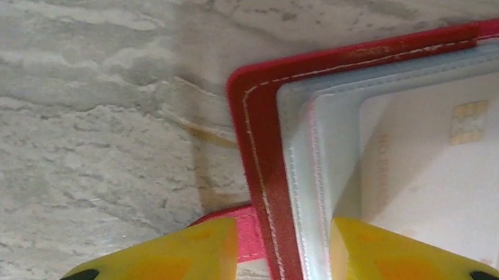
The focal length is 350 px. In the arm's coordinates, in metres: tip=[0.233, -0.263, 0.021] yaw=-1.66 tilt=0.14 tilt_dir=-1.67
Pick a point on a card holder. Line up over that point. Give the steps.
Card holder: at (256, 149)
Where the gripper would land: (282, 229)
Error right in the image ≈ -0.006 m
Error up in the image ≈ 0.025 m
Image right, in the arm's axes = (cos(yaw), sin(yaw)) = (cos(-1.66), sin(-1.66)) = (-0.089, -0.996)
Image up, in the arm's axes = (-sin(yaw), cos(yaw)) = (0.996, -0.089)
Move = error right * image right + error up * image up = -0.006 * (-0.089, -0.996) + 0.025 * (0.996, -0.089) = (0.025, 0.004) m
Target = tip + move = (0.233, -0.263) + (0.025, 0.004) = (0.258, -0.259) m
Distance to move = sqrt(0.025^2 + 0.004^2) = 0.025 m
Already lined up (within 0.02 m)? 0.025 >= 0.02, so no
